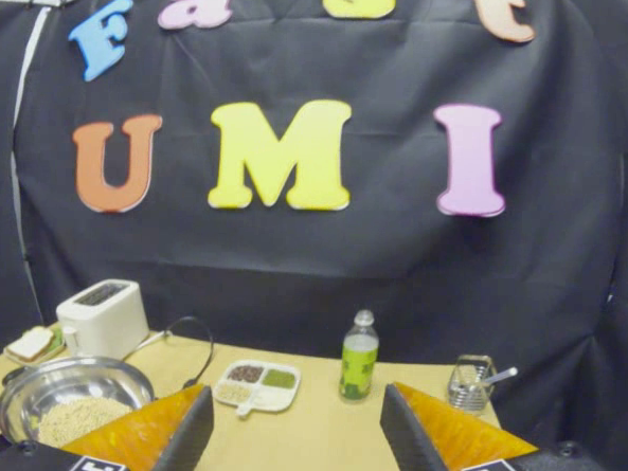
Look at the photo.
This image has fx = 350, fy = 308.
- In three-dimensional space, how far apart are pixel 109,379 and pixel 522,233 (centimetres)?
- 95.9 cm
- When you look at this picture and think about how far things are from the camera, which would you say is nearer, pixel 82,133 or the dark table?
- The camera can't see the dark table from here.
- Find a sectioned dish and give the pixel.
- 257,384
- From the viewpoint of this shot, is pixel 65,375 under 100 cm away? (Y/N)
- Y
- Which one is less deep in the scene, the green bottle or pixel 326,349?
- the green bottle
